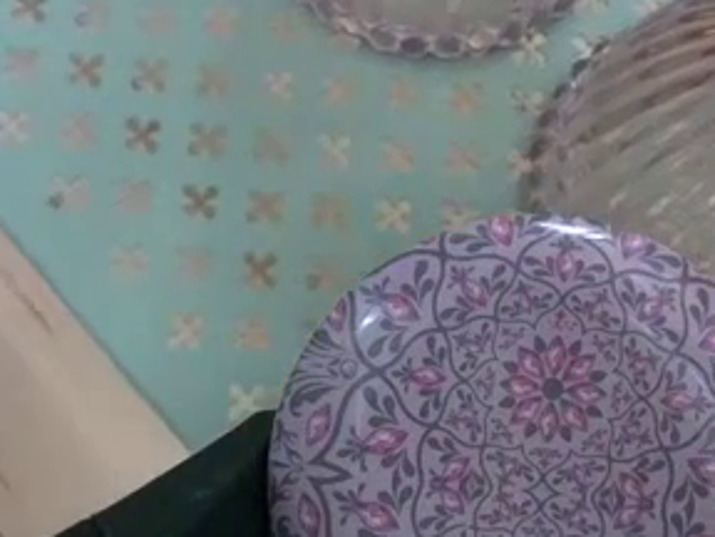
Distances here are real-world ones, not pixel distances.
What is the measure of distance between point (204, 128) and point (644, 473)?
99 millimetres

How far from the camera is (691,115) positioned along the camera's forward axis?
0.12 m

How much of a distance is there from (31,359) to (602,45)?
8.56 inches

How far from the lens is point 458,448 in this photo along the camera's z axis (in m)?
0.08

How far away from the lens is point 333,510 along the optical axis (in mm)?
86

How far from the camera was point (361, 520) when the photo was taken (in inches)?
3.35

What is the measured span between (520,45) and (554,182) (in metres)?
0.03

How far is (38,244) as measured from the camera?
14.6cm

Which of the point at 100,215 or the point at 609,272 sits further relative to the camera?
the point at 100,215

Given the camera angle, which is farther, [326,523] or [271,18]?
[271,18]

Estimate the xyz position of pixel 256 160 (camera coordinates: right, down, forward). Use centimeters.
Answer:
(-1.7, -1.9, 14.7)

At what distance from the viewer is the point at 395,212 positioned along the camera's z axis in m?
0.14

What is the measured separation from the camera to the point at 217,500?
0.260 ft

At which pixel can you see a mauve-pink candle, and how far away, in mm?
[537,486], 83 mm

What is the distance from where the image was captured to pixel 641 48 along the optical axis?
0.428 feet

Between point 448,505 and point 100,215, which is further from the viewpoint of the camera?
point 100,215

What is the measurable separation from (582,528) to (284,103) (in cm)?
9.5

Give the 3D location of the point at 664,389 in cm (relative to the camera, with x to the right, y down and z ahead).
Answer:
(3.2, 1.3, 8.1)
